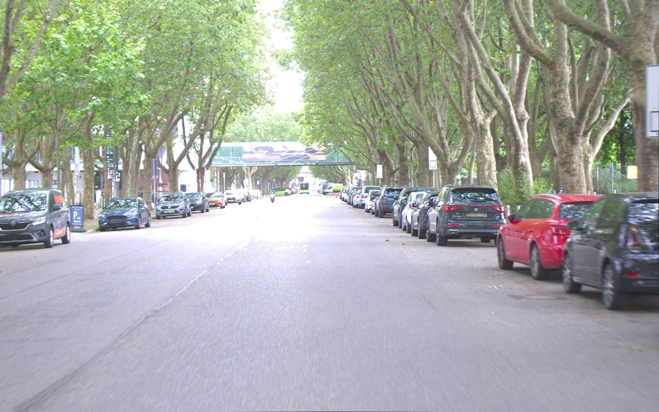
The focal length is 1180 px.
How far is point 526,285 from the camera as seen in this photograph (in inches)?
739

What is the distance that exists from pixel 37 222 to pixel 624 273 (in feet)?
74.2

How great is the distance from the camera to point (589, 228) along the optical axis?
1673 cm

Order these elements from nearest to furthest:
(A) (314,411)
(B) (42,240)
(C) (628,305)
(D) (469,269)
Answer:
(A) (314,411)
(C) (628,305)
(D) (469,269)
(B) (42,240)

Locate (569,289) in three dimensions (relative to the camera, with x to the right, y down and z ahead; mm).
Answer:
(3724, 1334, 18066)

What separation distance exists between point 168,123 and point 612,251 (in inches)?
2607

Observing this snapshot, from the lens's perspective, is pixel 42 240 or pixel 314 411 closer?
pixel 314 411

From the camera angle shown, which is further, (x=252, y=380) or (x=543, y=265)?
(x=543, y=265)

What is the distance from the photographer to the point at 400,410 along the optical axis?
26.5 feet

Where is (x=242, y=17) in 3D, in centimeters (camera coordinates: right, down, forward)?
(-550, -1191, 7641)

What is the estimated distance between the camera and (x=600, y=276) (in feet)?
51.6

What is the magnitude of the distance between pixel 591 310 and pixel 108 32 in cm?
3983

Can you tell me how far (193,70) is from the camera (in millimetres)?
70815

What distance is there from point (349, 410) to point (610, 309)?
773cm

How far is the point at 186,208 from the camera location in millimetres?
69313

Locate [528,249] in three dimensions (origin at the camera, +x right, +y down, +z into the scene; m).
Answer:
(3.53, 0.83, 20.65)

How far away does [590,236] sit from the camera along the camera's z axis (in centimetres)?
1635

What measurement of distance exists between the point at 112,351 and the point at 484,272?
1117cm

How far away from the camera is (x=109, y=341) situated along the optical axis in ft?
39.4

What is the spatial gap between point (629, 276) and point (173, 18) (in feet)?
161

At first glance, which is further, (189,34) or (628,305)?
(189,34)

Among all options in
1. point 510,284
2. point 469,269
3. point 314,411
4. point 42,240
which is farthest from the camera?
point 42,240

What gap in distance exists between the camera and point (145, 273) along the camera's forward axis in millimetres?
21800
